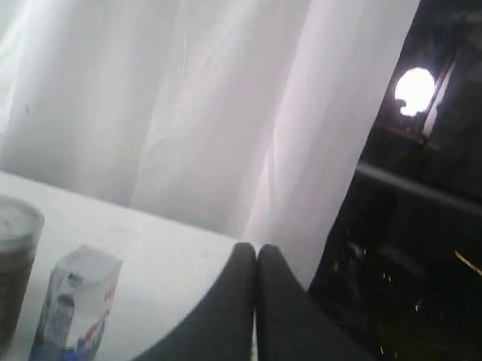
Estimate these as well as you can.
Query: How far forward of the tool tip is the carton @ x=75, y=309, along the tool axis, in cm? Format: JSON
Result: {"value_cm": 17.9}
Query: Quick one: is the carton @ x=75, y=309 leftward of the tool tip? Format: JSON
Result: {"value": true}
